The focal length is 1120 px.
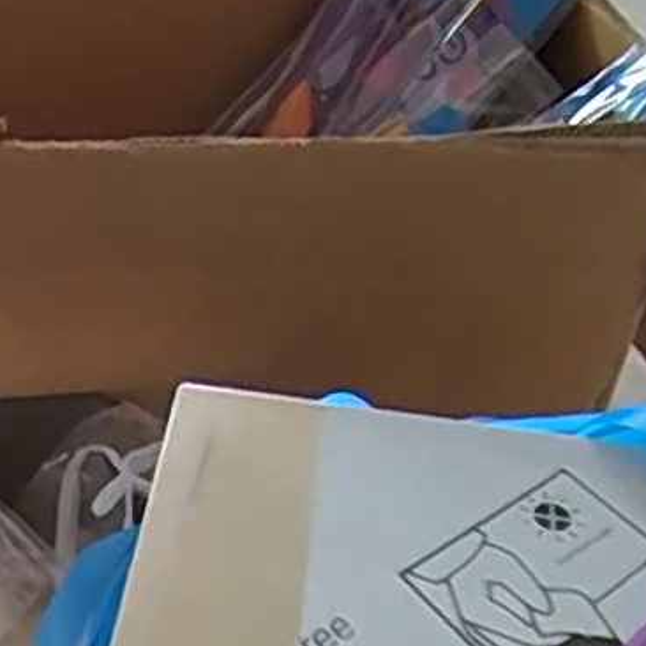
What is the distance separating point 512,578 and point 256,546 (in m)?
0.095

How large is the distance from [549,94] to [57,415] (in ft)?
1.644

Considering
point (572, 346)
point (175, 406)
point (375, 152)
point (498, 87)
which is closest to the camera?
point (175, 406)

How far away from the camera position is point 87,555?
62.6cm

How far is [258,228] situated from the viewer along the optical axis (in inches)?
33.18

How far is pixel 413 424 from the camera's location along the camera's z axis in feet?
1.594

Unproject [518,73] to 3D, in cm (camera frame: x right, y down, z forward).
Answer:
(17.3, -22.3, 101.5)

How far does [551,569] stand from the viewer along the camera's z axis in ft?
1.417

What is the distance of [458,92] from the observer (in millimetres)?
1030

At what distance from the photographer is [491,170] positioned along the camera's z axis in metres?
0.810

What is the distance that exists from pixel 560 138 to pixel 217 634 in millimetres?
540

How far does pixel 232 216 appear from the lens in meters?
0.848

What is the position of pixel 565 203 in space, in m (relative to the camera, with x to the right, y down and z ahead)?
(0.182, -0.090, 0.868)

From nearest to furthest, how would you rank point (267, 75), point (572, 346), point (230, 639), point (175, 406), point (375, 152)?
point (230, 639), point (175, 406), point (375, 152), point (572, 346), point (267, 75)

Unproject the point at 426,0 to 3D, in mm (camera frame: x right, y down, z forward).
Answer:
(102, -321, 1123)

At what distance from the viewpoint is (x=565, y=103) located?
3.112ft

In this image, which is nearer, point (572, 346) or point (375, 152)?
point (375, 152)

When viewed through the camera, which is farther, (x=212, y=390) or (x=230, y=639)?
(x=212, y=390)

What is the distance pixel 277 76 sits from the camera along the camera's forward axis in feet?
3.735

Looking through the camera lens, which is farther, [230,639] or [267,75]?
[267,75]

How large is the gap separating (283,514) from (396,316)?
42.2 cm

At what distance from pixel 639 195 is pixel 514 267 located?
0.106m

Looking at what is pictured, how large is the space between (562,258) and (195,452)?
50.9cm
